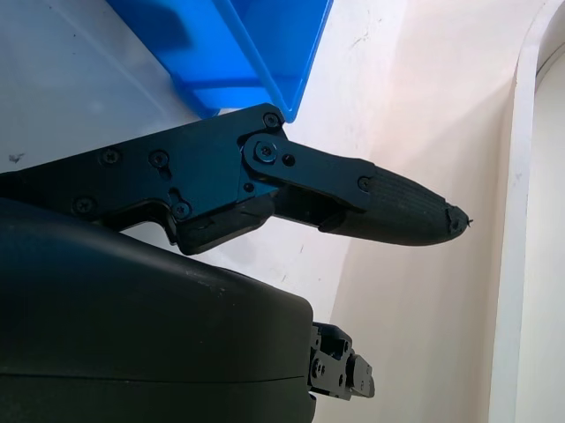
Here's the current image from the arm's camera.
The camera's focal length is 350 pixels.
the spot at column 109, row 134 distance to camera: 192 mm
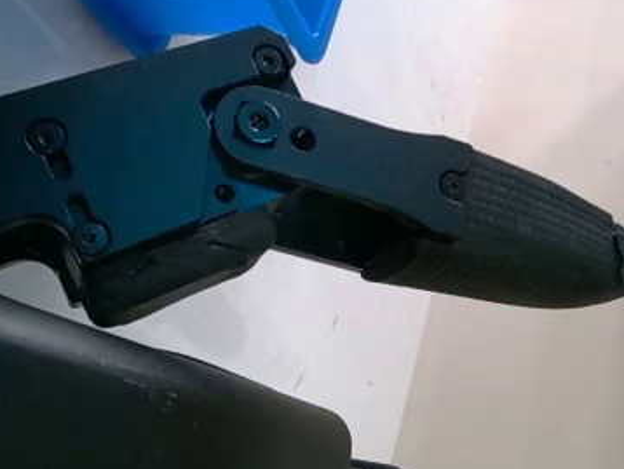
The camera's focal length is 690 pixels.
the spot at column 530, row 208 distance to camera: 94 mm
